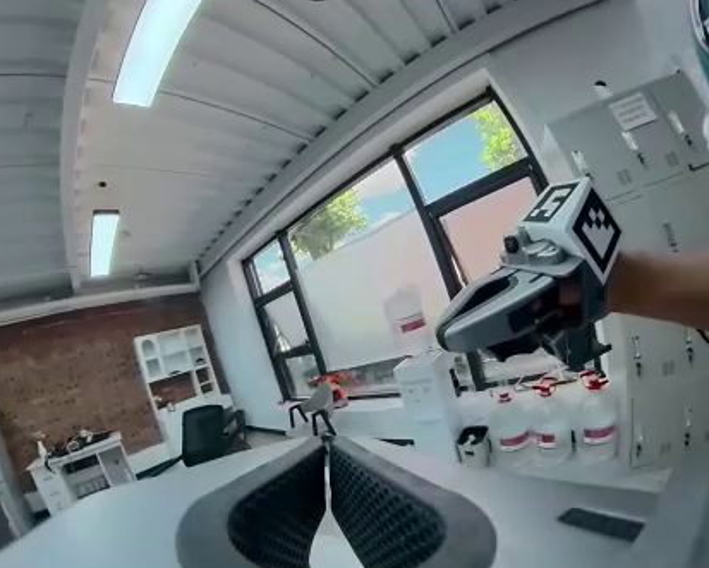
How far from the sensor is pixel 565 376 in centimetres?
168.5

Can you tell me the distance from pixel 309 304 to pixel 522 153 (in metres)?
2.985

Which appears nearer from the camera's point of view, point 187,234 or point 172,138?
point 172,138

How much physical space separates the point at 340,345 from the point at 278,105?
9.036 ft

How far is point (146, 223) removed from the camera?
256.1cm

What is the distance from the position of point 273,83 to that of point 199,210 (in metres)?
1.869

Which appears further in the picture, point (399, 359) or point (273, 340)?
point (273, 340)

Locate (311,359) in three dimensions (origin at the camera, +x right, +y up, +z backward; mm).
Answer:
(-620, -1102, -3623)

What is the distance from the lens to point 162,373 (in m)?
3.308

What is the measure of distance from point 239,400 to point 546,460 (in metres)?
4.629

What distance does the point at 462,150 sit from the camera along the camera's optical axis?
2338 mm

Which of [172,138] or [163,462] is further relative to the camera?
[163,462]

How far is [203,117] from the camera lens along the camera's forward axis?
171.2cm

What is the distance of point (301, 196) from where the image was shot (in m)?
2.923

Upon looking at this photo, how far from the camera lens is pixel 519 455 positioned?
1564mm

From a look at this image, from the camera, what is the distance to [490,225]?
7.468 feet

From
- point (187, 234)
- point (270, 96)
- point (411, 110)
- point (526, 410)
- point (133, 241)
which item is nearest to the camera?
point (526, 410)

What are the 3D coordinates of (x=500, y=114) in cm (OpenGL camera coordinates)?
(135.3, 158.1, -206.3)

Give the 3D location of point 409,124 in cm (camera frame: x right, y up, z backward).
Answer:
(53.0, 150.6, -227.3)

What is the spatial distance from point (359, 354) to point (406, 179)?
2.097m

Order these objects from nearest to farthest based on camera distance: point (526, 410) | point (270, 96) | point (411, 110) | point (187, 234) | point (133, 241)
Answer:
point (526, 410), point (270, 96), point (411, 110), point (133, 241), point (187, 234)

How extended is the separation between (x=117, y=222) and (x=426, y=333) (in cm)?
284.2

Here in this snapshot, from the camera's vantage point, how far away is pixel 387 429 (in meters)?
2.563
